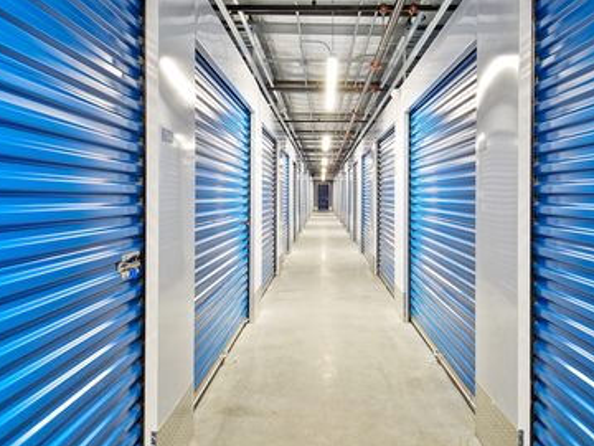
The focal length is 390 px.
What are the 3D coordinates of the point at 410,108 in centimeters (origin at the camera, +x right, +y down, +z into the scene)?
(148, -151, 492)

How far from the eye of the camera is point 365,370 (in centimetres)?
383

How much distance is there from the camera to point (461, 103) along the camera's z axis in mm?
3248

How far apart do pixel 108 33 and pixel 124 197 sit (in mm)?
800

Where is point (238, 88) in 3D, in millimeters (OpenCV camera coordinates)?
(-632, -1484, 4185)

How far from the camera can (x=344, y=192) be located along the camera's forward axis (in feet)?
58.2

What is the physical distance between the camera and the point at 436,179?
4.07 m

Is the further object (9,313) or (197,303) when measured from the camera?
(197,303)

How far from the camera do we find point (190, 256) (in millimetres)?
2809

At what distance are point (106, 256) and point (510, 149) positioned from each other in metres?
2.28

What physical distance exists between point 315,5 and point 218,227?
2372 mm

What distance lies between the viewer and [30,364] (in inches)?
58.6

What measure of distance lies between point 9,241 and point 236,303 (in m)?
3.52

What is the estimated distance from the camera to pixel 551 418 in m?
2.05

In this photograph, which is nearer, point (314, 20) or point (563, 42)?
point (563, 42)

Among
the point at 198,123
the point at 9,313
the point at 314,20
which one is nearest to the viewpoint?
the point at 9,313

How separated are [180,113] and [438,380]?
3.16 meters

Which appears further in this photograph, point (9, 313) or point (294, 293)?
point (294, 293)

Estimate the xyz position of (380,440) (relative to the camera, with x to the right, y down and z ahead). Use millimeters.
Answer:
(576, 1464, 2745)

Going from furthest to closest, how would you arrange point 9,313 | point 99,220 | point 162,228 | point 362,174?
point 362,174 > point 162,228 > point 99,220 > point 9,313

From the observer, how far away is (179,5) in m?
2.40

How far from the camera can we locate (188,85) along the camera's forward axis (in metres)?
2.62

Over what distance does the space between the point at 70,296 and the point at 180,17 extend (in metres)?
1.81
